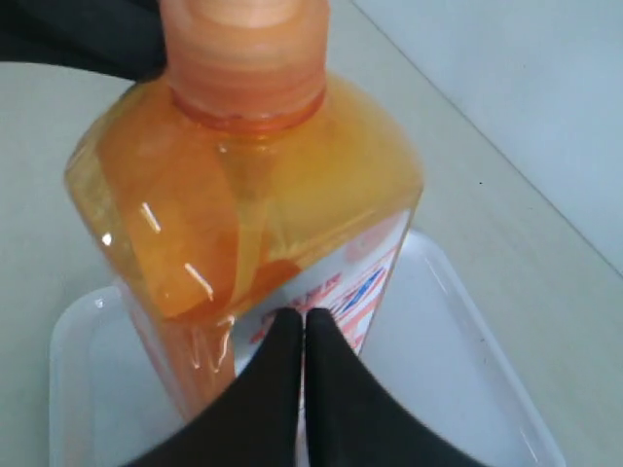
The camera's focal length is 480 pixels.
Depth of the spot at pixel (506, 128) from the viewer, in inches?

It's 17.3 in away.

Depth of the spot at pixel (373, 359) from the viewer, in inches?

It's 11.9 in away.

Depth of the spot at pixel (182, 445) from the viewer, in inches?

It's 2.6 in away.

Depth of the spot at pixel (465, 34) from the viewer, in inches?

It's 18.1 in away.

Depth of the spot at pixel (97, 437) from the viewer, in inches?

It's 10.2 in away.

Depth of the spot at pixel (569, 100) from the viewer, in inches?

It's 14.7 in away.

